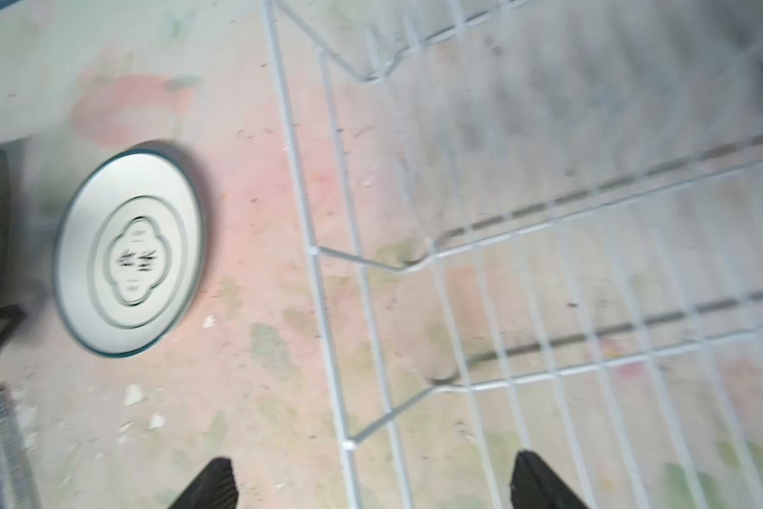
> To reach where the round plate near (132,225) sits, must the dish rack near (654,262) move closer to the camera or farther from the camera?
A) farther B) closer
A) farther
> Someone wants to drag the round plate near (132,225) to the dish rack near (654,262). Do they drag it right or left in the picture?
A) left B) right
B) right
